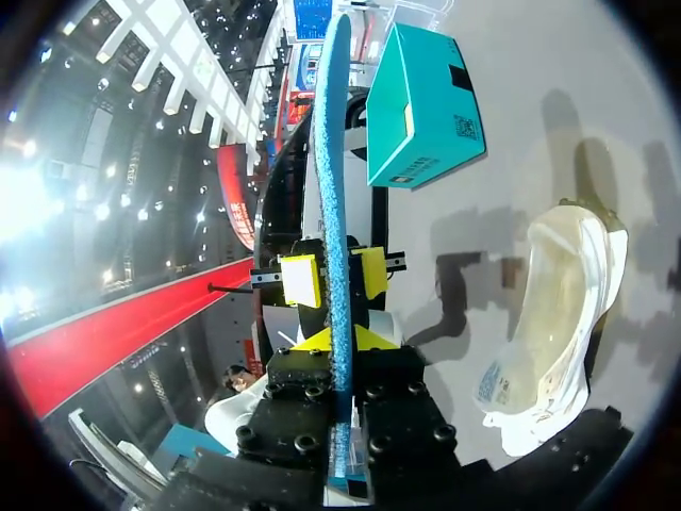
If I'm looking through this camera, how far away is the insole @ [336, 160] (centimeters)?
7 cm
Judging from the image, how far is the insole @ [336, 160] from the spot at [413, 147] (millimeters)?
317 mm
